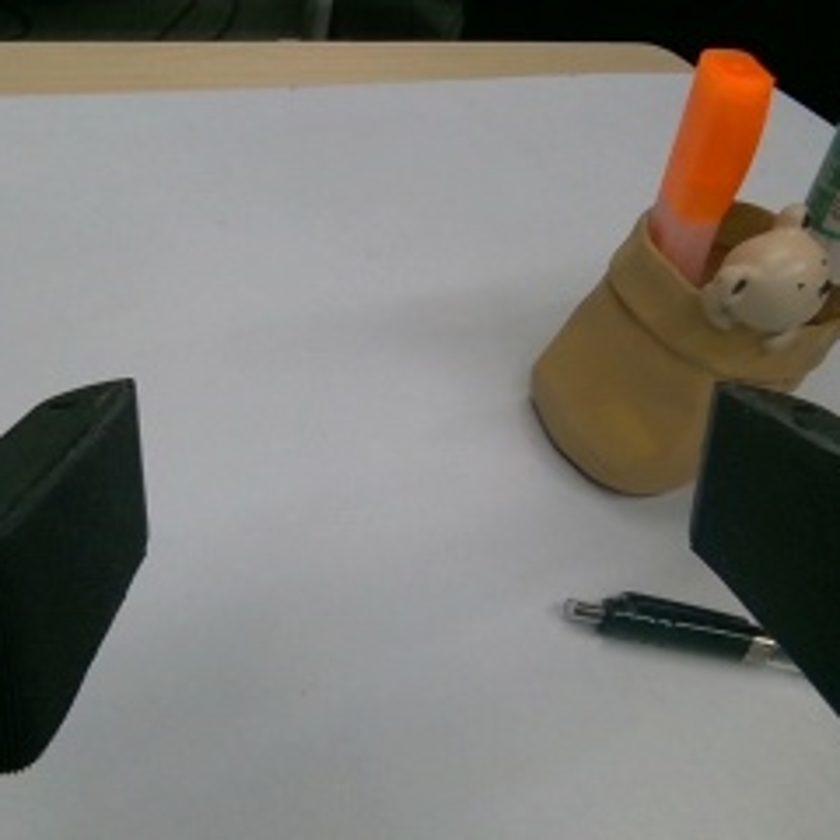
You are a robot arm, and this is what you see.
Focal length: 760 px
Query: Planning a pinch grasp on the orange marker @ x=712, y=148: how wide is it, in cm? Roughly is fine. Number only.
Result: 2
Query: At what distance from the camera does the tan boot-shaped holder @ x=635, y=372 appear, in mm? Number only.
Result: 234
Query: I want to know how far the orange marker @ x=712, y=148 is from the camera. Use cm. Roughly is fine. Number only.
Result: 20
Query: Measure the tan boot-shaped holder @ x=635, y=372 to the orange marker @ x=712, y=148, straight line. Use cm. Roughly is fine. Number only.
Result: 7
